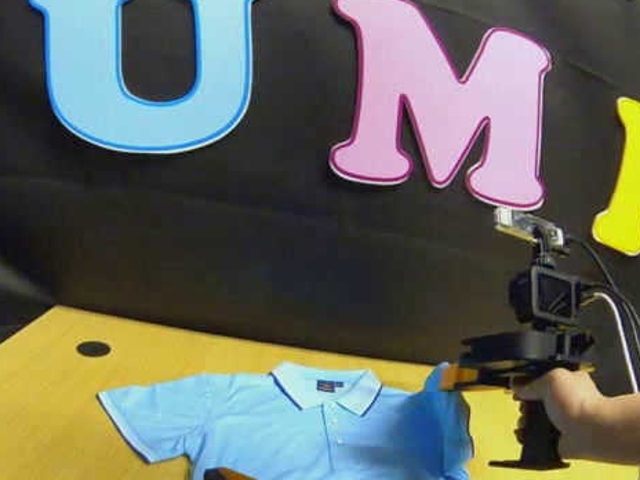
**Question:** Could you estimate how far point (275, 460) is from the camera?
**Answer:** 42 centimeters

**Question:** does point (200, 294) exceed 52 centimeters in distance from the camera
Reply YES or NO.
**Answer:** YES

**Question:** In this picture, how far from the camera is point (160, 239)?
**Answer:** 62 centimeters

